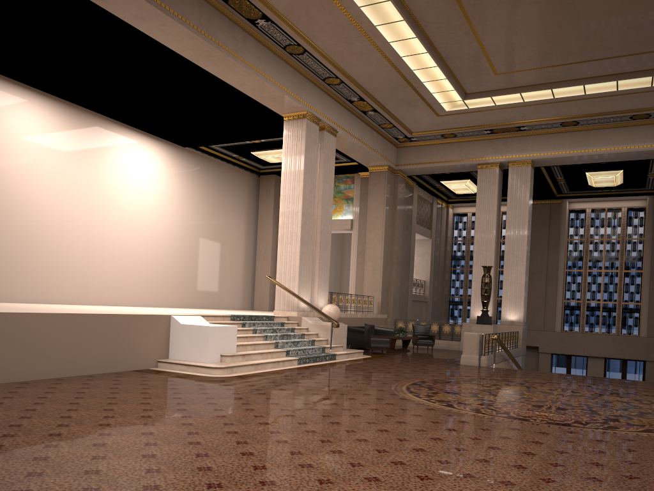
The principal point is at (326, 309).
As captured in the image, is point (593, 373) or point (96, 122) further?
point (593, 373)

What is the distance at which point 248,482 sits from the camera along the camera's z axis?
395 centimetres

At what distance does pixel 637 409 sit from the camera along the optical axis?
8209 mm

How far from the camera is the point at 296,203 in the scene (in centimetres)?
1492

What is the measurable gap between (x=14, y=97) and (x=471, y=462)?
14.0m

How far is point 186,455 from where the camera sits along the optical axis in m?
4.56

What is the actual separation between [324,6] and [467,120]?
304 inches

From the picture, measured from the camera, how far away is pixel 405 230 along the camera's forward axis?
21.6 m

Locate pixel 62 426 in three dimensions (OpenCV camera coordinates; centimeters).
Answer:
(-252, 110, 536)

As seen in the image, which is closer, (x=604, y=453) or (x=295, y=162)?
(x=604, y=453)

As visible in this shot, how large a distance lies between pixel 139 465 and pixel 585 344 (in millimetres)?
22547

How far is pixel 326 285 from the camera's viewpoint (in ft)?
53.3

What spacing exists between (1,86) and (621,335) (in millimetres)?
23279

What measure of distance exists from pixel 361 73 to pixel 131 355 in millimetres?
9428

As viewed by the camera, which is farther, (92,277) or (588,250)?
(588,250)

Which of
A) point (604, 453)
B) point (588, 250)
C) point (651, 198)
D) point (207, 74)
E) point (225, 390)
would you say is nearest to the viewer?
point (604, 453)

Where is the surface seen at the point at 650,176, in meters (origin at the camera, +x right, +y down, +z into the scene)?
(11.62, -4.79, 20.21)

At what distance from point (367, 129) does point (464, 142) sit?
359 centimetres

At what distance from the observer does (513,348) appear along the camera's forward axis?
58.5ft

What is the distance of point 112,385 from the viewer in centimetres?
798

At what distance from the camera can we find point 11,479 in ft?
12.4

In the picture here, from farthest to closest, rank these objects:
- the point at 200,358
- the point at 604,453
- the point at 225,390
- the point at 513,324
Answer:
the point at 513,324
the point at 200,358
the point at 225,390
the point at 604,453

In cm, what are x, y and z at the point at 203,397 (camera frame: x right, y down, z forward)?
(-161, 114, 735)
